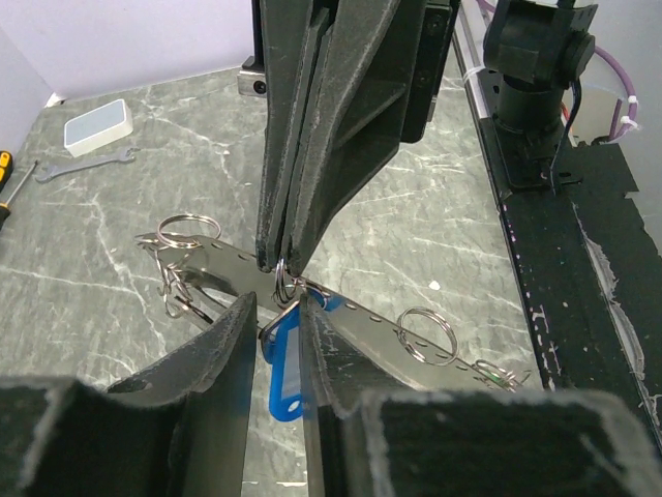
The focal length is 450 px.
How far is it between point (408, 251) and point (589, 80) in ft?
1.02

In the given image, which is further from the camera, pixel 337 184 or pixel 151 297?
pixel 151 297

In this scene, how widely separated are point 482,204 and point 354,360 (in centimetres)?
42.1

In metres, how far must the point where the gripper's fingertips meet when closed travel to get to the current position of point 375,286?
0.31

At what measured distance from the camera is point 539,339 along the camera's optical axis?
391 millimetres

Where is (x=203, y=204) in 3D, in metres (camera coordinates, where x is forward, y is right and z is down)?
(0.554, -0.162, -0.056)

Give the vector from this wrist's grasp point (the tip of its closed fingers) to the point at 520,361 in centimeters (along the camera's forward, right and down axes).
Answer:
(23.6, 17.5, 7.6)

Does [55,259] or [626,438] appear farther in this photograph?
[55,259]

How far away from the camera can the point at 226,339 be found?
0.330 feet

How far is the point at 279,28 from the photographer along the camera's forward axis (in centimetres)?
12.3

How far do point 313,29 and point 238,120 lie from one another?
543 mm

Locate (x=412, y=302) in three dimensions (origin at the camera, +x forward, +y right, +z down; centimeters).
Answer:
(43.1, 7.6, 5.1)

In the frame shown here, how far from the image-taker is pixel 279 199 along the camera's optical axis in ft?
0.40

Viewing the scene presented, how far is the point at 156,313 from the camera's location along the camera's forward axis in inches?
18.72

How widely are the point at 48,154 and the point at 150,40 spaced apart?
9.97 inches

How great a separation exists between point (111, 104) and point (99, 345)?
415 mm

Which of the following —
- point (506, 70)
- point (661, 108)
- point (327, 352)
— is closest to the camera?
point (327, 352)

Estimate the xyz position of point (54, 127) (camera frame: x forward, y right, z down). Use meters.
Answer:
(0.720, -0.470, -0.205)

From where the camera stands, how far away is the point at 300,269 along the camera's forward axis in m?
0.13

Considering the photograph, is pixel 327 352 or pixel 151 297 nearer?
pixel 327 352

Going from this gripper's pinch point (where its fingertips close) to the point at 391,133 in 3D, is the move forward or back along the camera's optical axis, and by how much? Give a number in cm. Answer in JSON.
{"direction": "forward", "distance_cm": 2.2}

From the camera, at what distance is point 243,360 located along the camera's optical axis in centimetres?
11.5

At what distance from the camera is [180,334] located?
455 millimetres

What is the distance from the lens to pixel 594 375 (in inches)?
14.48

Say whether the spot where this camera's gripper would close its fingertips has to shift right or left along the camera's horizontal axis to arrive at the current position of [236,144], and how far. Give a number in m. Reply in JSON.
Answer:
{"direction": "left", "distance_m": 0.113}

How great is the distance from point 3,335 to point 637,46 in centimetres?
82.8

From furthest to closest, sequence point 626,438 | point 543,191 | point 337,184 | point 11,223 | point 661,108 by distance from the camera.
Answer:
point 11,223 > point 661,108 > point 543,191 > point 337,184 > point 626,438
